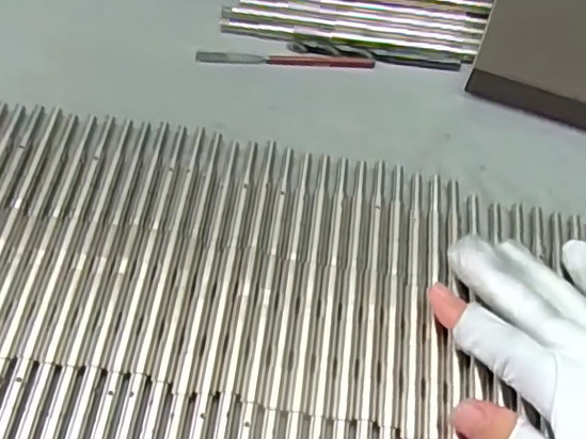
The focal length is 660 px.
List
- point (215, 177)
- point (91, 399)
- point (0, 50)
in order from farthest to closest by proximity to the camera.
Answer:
1. point (0, 50)
2. point (215, 177)
3. point (91, 399)

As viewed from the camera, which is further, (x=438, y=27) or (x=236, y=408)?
(x=438, y=27)

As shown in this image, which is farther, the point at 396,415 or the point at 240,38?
the point at 240,38

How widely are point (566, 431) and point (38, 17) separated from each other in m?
0.37

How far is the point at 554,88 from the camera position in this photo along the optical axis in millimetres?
378

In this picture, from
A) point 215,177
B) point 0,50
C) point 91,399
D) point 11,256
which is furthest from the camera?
point 0,50

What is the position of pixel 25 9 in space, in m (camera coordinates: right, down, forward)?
(-0.164, -0.129, 0.413)

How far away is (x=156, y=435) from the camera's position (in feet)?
0.91

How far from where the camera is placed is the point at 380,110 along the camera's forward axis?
384mm

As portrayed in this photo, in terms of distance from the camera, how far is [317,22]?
42.0 centimetres

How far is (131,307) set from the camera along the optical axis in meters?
0.31

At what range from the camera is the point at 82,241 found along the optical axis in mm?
322

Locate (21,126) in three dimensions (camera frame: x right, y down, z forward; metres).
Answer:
(-0.146, -0.050, 0.361)

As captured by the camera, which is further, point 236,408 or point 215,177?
point 215,177

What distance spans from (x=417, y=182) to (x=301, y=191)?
0.06m

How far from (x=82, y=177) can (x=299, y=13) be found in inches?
6.87

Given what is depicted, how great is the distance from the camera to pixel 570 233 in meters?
0.34

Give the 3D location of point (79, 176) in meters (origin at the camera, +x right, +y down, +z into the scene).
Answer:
(-0.110, -0.022, 0.346)

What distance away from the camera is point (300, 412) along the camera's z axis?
11.19 inches

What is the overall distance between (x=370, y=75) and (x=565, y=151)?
0.396 ft

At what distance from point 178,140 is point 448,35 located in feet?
0.60

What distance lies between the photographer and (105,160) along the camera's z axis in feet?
1.16

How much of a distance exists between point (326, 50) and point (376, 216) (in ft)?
0.41
